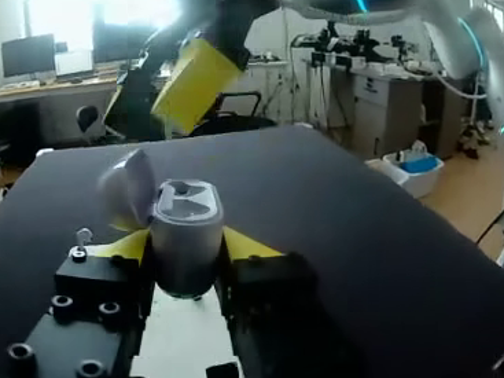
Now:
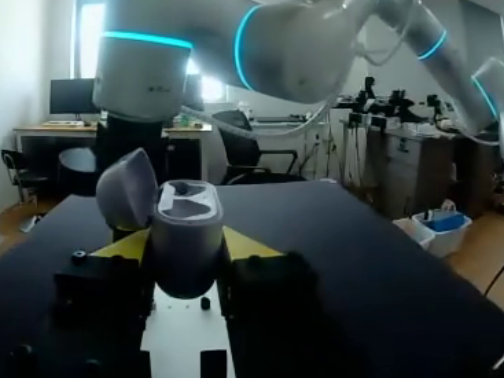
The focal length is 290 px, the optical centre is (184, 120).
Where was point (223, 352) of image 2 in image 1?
[231, 366]
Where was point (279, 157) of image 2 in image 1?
[243, 99]
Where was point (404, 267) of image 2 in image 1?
[404, 224]
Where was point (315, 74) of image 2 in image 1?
moved
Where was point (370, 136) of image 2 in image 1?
[334, 75]
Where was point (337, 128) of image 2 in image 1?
[299, 67]
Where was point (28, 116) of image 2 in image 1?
out of view
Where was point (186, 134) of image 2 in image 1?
hidden
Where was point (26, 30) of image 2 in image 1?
out of view
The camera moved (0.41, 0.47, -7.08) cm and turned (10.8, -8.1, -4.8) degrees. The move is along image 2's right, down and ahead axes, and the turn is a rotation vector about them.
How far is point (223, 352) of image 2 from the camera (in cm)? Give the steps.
Match in image 1: (231, 366)
Lens distortion: too large to triangulate
Estimated depth ≈ 16.8 cm
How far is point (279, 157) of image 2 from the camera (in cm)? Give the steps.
Match in image 1: (243, 99)
Lens distortion: small
With the camera's turn undone = (243, 99) rotated by (-10.8, 8.1, 4.8) degrees = (287, 161)
Shift in x = 287 - 279 = 8 px, too small to triangulate
Estimated depth ≈ 235.2 cm
